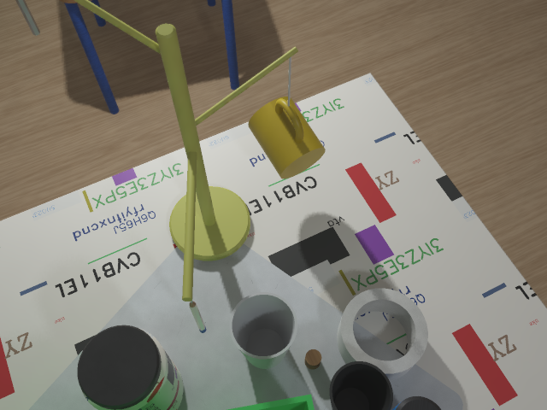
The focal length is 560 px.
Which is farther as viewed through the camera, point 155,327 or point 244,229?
point 244,229

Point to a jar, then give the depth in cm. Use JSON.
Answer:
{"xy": [128, 371], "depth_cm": 56.1}

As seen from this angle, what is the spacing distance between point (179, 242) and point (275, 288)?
0.482 ft

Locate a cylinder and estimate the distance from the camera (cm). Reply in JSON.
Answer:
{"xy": [313, 359], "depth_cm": 69.4}

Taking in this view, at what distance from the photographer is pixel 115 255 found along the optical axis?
2.578 ft

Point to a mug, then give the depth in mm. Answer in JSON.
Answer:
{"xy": [285, 137], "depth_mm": 708}

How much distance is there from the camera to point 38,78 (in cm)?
179.6

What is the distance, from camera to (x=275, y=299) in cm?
65.3

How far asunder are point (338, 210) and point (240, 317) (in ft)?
0.783

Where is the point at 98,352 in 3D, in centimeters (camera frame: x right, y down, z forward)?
(-17.7, 15.0, 57.1)

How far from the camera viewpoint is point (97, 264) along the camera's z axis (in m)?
0.780

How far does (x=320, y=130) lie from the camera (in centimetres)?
88.5

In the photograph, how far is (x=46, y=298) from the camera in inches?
29.79

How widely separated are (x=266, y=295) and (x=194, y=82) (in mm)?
1261

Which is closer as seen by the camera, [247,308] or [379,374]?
[379,374]

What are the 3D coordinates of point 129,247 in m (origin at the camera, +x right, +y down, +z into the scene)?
(-0.203, 0.060, 0.792)

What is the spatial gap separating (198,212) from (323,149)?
0.203 metres

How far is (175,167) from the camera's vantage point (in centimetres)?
85.4

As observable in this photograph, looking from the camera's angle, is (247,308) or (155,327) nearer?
(247,308)

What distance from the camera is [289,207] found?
82.0 cm
